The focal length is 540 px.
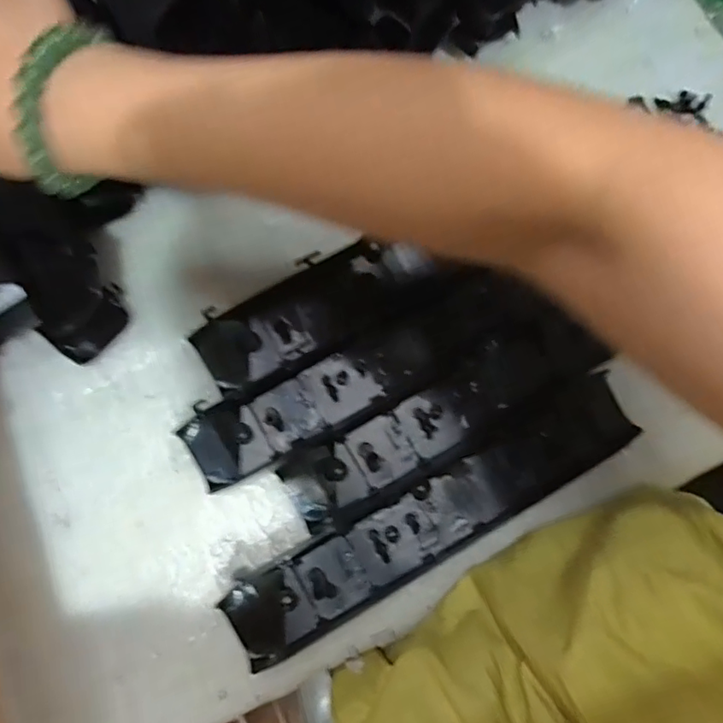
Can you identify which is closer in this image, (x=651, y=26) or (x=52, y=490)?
(x=52, y=490)

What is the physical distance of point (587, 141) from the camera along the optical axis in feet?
0.57

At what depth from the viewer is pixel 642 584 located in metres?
0.18

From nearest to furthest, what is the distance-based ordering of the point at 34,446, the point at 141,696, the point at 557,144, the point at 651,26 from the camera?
the point at 557,144
the point at 141,696
the point at 34,446
the point at 651,26

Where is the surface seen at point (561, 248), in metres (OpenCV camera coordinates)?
(0.073, -0.041, 0.196)

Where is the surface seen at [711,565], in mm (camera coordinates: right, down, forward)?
(112, 65, 172)

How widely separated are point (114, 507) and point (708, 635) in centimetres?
32.7

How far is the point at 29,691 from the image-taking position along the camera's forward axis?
32.5 cm

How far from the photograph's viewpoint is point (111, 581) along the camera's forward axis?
0.34m

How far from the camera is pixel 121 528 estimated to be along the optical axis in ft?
1.14

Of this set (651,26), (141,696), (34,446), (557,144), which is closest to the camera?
(557,144)

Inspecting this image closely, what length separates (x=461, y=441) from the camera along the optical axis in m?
0.35

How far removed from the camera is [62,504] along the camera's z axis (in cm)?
35.2

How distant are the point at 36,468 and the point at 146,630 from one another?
0.422 feet

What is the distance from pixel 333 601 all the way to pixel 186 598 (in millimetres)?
91

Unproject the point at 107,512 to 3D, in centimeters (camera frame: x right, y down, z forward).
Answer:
(-16.5, 9.8, 34.9)

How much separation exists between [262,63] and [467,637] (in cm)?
25.0

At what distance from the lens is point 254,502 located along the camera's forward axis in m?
0.35

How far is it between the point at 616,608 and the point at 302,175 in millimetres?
192

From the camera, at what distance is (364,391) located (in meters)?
0.36

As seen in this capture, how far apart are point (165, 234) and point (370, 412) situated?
0.20 m

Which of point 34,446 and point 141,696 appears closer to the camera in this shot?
point 141,696

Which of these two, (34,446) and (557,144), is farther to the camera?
(34,446)
